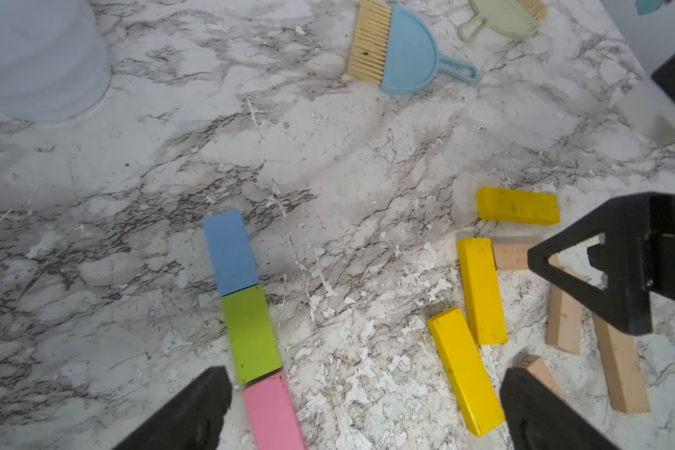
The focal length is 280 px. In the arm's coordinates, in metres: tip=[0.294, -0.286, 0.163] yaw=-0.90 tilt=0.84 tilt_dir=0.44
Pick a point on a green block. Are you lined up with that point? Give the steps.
Green block: at (250, 333)
Spot straight below the gripper: (317, 348)
Gap right in the image ≈ -0.051 m
Gap up in the image ≈ 0.011 m
Image right, in the arm's axes = (cos(yaw), sin(yaw)) = (cos(-0.90), sin(-0.90)) = (0.622, -0.783)
Image up, in the arm's axes = (-sin(yaw), cos(yaw)) = (0.783, 0.622)
Move = gap right × image right + gap up × image up = -0.051 × (0.622, -0.783) + 0.011 × (0.783, 0.622) = (-0.023, 0.047) m
New position = tip + move = (0.294, -0.286) + (-0.023, 0.047) = (0.271, -0.239) m
Length of the move = √((-0.023)² + 0.047²) = 0.052 m
Lined up (within 0.02 m)? 0.052 ≥ 0.02, so no
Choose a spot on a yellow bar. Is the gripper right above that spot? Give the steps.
Yellow bar: at (473, 389)
Spot straight below the gripper: (317, 348)
Gap right in the image ≈ 0.128 m
Gap up in the image ≈ -0.032 m
Image right, in the arm's axes = (cos(yaw), sin(yaw)) = (cos(-0.90), sin(-0.90)) = (0.622, -0.783)
Image up, in the arm's axes = (-sin(yaw), cos(yaw)) = (0.783, 0.622)
Move = gap right × image right + gap up × image up = 0.128 × (0.622, -0.783) + (-0.032) × (0.783, 0.622) = (0.055, -0.120) m
New position = tip + move = (0.294, -0.286) + (0.055, -0.120) = (0.349, -0.406) m
Length of the move = √(0.055² + (-0.120)²) = 0.132 m
Lined up (within 0.02 m)? 0.132 ≥ 0.02, so no
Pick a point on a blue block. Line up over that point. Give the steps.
Blue block: at (228, 243)
Spot straight below the gripper: (317, 348)
Gap right in the image ≈ -0.075 m
Gap up in the image ≈ 0.074 m
Image right, in the arm's axes = (cos(yaw), sin(yaw)) = (cos(-0.90), sin(-0.90)) = (0.622, -0.783)
Image up, in the arm's axes = (-sin(yaw), cos(yaw)) = (0.783, 0.622)
Move = gap right × image right + gap up × image up = -0.075 × (0.622, -0.783) + 0.074 × (0.783, 0.622) = (0.011, 0.105) m
New position = tip + move = (0.294, -0.286) + (0.011, 0.105) = (0.305, -0.181) m
Length of the move = √(0.011² + 0.105²) = 0.106 m
Lined up before moving (within 0.02 m)? 0.106 ≥ 0.02, so no
